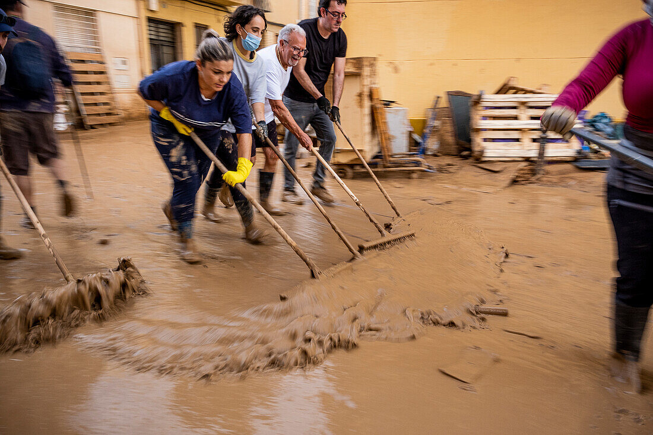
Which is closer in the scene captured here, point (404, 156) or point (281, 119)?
point (281, 119)

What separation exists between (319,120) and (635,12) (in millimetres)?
7239

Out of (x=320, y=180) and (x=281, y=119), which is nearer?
(x=281, y=119)

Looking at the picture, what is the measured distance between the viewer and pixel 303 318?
88.2 inches

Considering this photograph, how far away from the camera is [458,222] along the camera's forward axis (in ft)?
13.3

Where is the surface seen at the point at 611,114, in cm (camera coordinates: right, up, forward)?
(526, 190, 869)

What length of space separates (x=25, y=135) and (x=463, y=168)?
571cm

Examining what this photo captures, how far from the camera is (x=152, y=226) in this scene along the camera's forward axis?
3.73 metres

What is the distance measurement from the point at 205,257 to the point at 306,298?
1.12 metres

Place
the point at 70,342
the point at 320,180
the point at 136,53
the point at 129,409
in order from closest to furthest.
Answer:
the point at 129,409 → the point at 70,342 → the point at 320,180 → the point at 136,53

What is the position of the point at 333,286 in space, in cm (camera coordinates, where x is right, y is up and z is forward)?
(4, -37, 253)

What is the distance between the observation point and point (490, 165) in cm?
712

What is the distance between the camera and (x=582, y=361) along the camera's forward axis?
2.12m

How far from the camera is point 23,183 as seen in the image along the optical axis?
3279 millimetres

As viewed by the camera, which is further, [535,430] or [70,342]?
[70,342]

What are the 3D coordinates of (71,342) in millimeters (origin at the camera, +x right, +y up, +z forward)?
(-1126, -551, 2082)

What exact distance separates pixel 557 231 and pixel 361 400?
10.3 feet

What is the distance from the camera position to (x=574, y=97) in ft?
6.22

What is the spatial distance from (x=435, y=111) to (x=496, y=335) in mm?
6622

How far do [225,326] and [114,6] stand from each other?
1004 cm

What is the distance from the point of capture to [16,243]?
3.19m

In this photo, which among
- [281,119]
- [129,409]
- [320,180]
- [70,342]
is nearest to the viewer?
[129,409]

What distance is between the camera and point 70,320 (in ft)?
7.09
